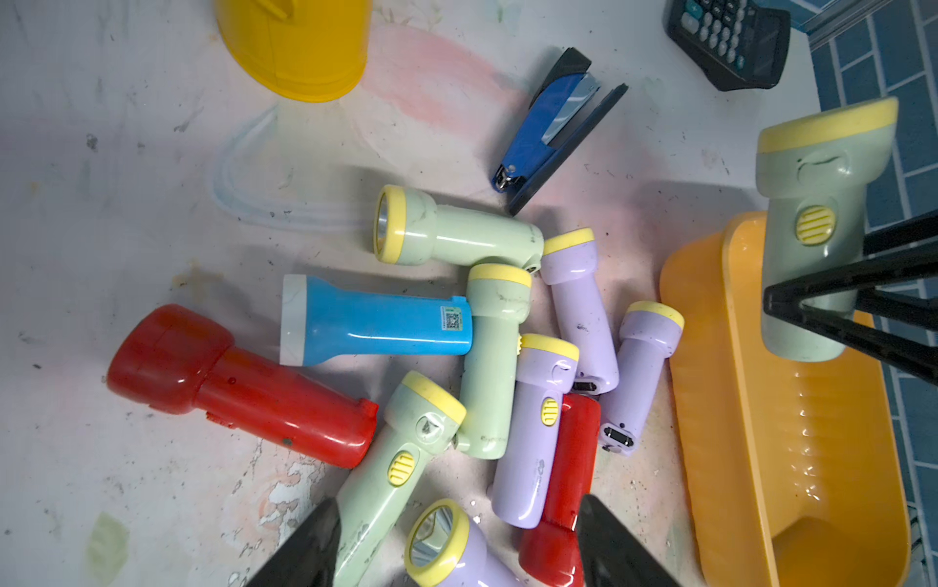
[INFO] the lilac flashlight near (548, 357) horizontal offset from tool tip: 0.063 meters right
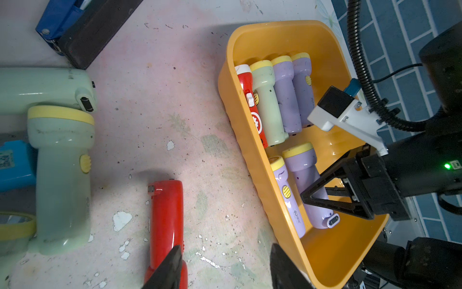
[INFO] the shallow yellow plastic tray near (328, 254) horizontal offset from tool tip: 0.168 meters right
